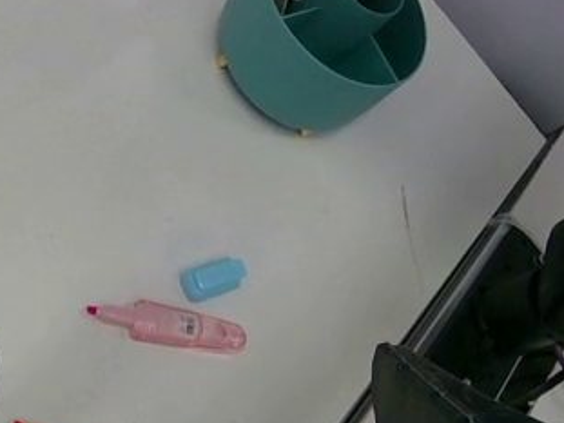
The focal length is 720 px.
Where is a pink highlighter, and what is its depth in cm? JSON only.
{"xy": [153, 322], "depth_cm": 47.2}
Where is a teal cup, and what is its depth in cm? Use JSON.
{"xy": [312, 64], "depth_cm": 49.7}
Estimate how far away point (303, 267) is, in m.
0.556
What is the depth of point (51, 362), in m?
0.445
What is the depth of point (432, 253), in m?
0.624
